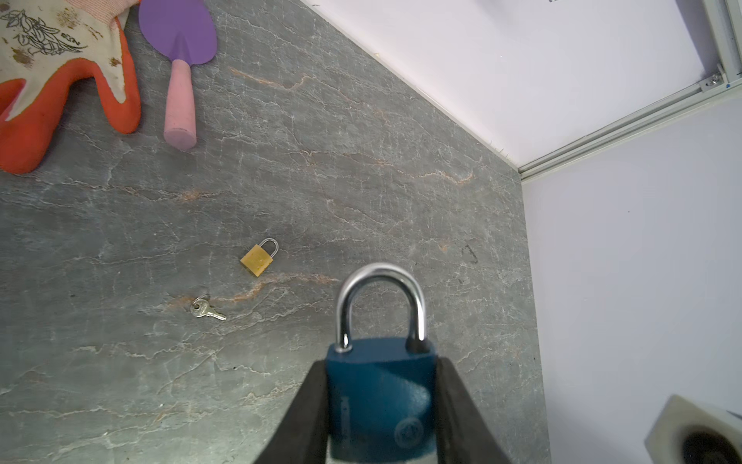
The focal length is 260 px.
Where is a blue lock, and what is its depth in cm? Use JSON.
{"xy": [380, 371], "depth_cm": 8.1}
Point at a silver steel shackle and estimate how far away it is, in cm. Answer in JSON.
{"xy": [380, 271], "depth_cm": 8.8}
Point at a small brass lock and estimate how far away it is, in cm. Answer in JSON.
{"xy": [256, 260], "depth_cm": 28.2}
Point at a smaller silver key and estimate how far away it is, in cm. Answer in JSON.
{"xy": [202, 310], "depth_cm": 25.3}
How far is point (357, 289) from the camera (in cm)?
9.0
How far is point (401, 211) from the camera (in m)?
0.439
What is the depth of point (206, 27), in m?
0.317
